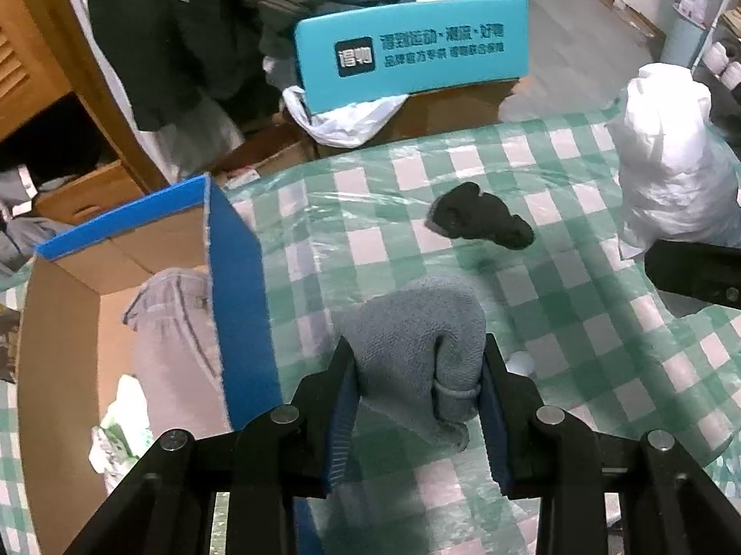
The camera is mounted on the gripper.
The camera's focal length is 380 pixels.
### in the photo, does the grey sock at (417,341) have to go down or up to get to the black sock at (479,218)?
up

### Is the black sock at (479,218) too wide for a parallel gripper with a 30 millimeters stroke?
yes

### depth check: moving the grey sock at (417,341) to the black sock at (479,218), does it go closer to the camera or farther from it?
farther

